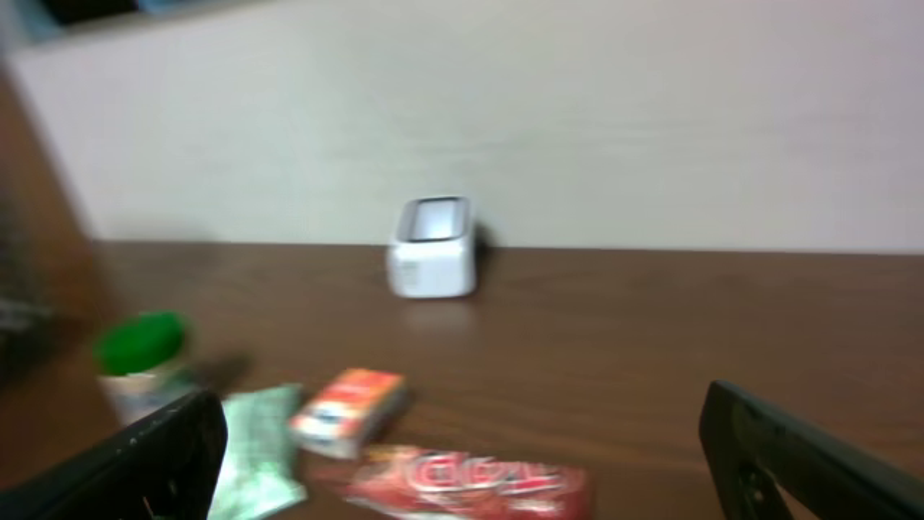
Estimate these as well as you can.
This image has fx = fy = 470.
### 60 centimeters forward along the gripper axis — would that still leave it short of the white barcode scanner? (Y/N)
N

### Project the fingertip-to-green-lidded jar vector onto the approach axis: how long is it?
Around 22.3 centimeters to go.

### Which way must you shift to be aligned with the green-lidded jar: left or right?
I'm going with left.

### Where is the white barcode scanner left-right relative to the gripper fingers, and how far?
From here, 3.2 centimeters left.

